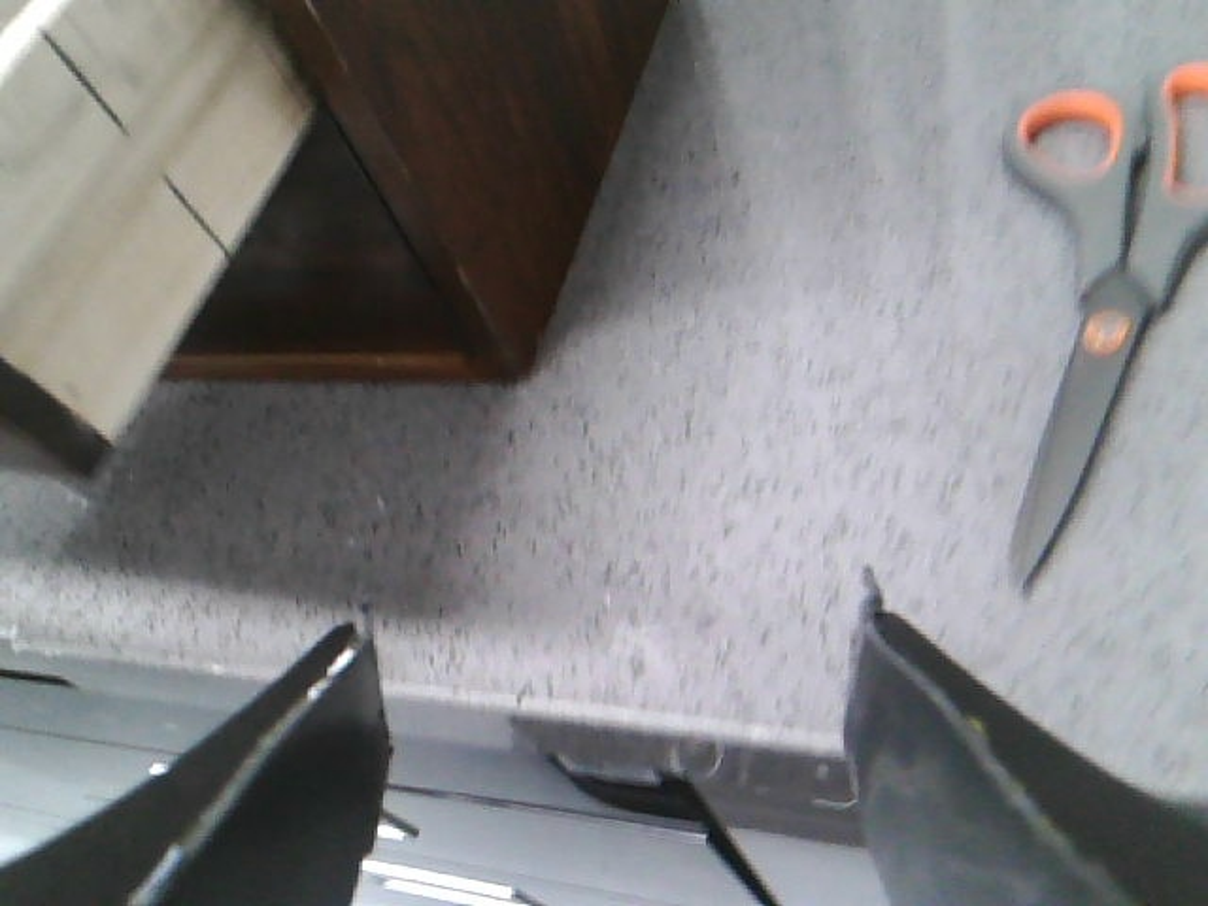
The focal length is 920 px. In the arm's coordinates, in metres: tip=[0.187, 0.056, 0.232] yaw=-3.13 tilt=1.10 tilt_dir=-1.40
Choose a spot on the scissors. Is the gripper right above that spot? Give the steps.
Scissors: pixel (1139, 218)
Where the gripper would land: below the image
Offset right in the image ≈ 0.139 m
Offset up in the image ≈ 0.185 m
Image right, in the arm's axes = (cos(yaw), sin(yaw)) = (cos(-3.13), sin(-3.13)) = (-1.000, -0.012)
Image up, in the arm's axes = (-sin(yaw), cos(yaw)) = (0.012, -1.000)
Move = offset right × image right + offset up × image up = 0.139 × (-1.000, -0.012) + 0.185 × (0.012, -1.000) = (-0.137, -0.187) m
Target = tip + move = (0.187, 0.056) + (-0.137, -0.187) = (0.050, -0.131) m
Distance to move = √((-0.137)² + (-0.187)²) = 0.232 m
Lined up (within 0.02 m)? 0.232 ≥ 0.02, so no
